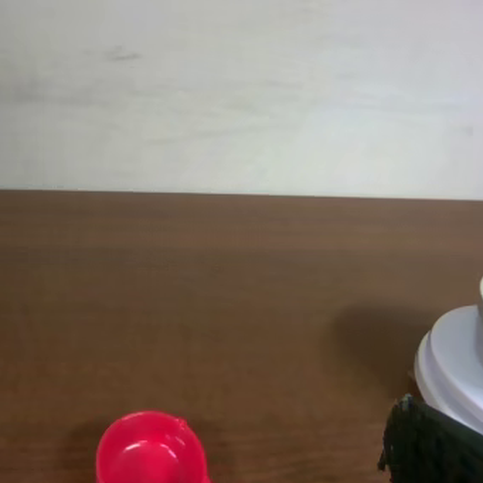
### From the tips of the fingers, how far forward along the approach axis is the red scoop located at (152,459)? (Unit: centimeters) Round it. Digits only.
11

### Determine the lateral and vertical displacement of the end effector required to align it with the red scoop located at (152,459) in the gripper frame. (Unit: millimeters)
15 to the left and 148 down

